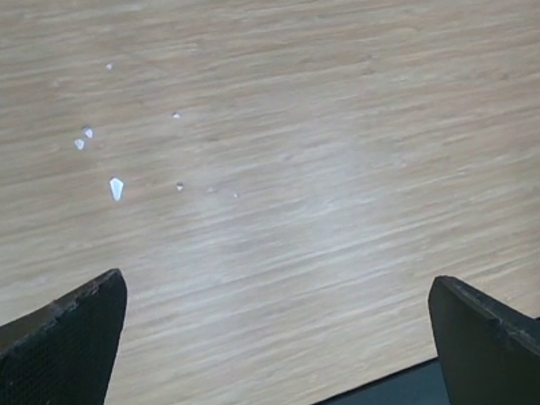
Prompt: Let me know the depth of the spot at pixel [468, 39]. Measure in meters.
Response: 0.477

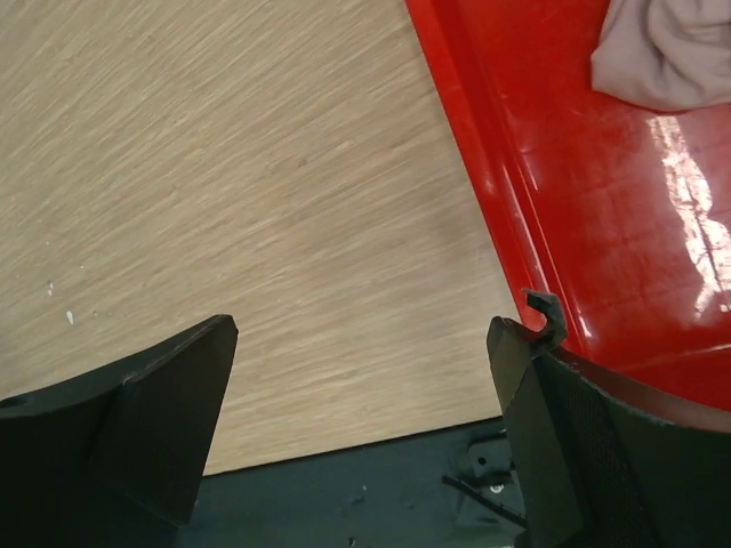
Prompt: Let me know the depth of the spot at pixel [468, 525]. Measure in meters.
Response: 0.367

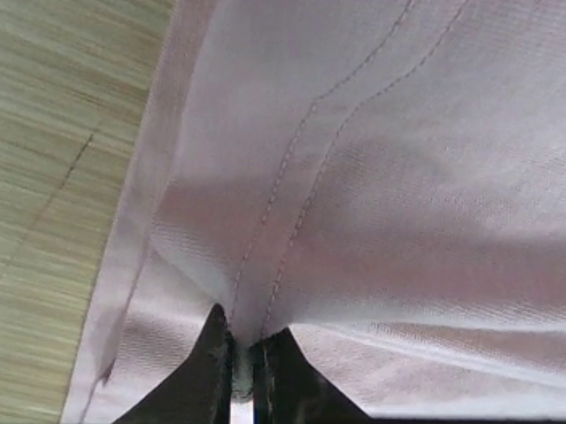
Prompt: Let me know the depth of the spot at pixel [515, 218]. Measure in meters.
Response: 0.135

